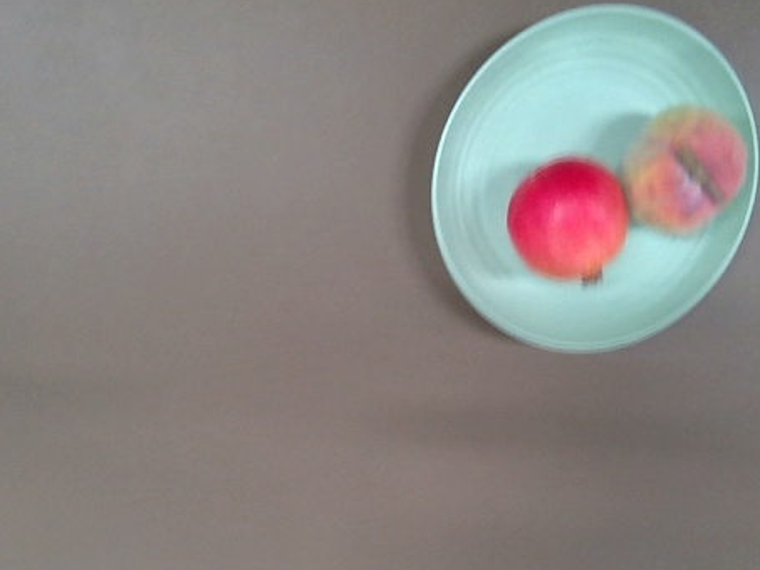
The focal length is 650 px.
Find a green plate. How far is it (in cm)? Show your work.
Location: (579, 82)
Endpoints: (433, 178), (757, 178)
Span in pixels = 757 - 433 = 324 px
Actual span ~ 22.5 cm
Distance from the camera = focal length * actual span / span in pixels = 650 * 22.5 / 324 = 45.1 cm
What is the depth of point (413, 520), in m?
0.55
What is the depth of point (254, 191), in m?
0.46
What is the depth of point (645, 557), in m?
0.56
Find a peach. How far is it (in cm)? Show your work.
Location: (683, 171)
Endpoints: (642, 139), (727, 204)
Span in pixels = sqrt((727 - 642)**2 + (204 - 139)**2) = 107 px
Actual span ~ 7.0 cm
Distance from the camera = focal length * actual span / span in pixels = 650 * 7.0 / 107 = 42.5 cm
